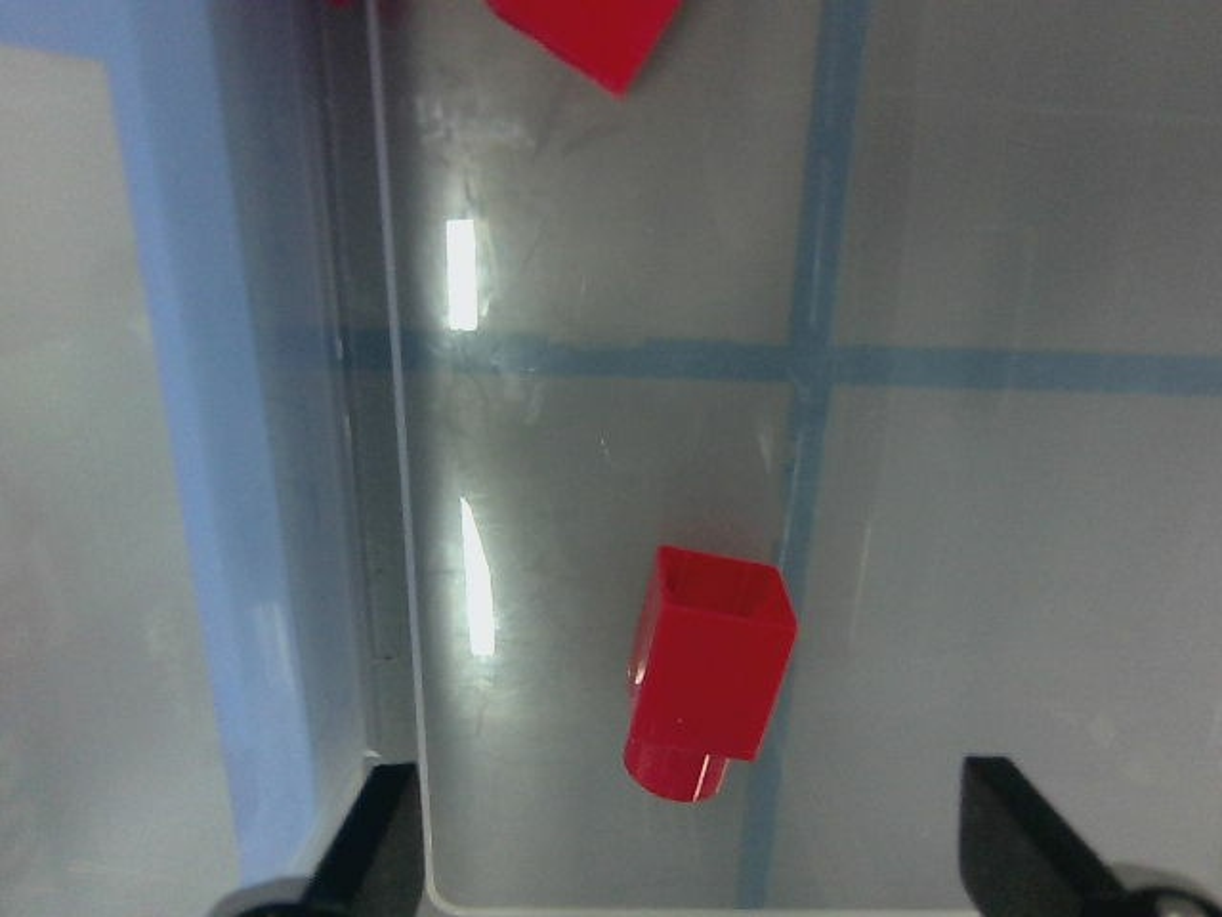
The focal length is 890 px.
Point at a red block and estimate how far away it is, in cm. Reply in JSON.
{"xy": [711, 669], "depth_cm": 19.6}
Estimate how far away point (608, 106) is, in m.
0.190
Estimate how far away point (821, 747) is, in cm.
24.9
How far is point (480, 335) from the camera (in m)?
0.207
